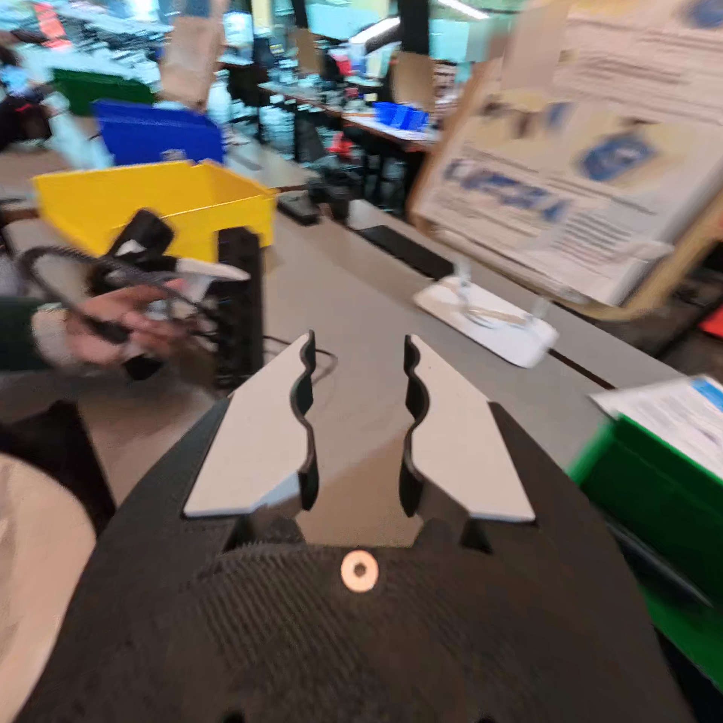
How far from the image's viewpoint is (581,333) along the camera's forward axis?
0.571 meters

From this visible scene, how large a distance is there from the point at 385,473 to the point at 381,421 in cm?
6.3

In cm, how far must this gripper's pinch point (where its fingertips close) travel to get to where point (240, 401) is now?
7.6

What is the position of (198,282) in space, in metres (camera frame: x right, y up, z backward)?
(-0.163, 0.078, -0.303)

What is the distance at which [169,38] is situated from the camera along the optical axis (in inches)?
40.16

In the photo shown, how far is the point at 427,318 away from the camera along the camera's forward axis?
0.530 metres

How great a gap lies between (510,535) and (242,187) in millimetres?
699

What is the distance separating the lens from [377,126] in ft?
6.538

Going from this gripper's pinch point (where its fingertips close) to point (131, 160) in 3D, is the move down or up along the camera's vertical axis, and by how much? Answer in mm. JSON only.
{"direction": "up", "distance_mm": 497}

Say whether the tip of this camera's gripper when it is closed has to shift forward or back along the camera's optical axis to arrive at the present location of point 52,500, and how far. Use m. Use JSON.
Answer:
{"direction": "forward", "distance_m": 0.118}

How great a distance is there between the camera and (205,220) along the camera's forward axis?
1.538 feet

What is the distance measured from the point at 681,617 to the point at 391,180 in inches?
136.52

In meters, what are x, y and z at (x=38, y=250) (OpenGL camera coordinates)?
(-0.200, 0.069, -0.188)

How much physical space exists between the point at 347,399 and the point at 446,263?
1.541ft

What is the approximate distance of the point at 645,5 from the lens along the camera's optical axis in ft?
1.070

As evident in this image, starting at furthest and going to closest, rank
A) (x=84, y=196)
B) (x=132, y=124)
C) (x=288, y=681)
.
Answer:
(x=132, y=124) > (x=84, y=196) > (x=288, y=681)

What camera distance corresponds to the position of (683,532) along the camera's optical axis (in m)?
0.276

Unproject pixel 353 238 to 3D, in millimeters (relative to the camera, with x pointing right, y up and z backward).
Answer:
(-19, 289, -710)

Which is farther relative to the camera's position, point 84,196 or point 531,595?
point 84,196

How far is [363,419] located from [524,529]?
304 millimetres

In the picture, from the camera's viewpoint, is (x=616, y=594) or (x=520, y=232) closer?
(x=616, y=594)

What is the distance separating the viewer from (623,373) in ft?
1.655

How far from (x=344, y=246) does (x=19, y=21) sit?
5491 millimetres

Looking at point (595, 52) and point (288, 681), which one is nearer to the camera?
point (288, 681)

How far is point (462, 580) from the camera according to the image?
0.160 feet

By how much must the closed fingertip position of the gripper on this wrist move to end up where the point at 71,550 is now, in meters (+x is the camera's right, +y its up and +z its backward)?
(-0.242, -0.172, -0.101)

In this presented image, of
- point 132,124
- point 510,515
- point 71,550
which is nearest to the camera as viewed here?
point 510,515
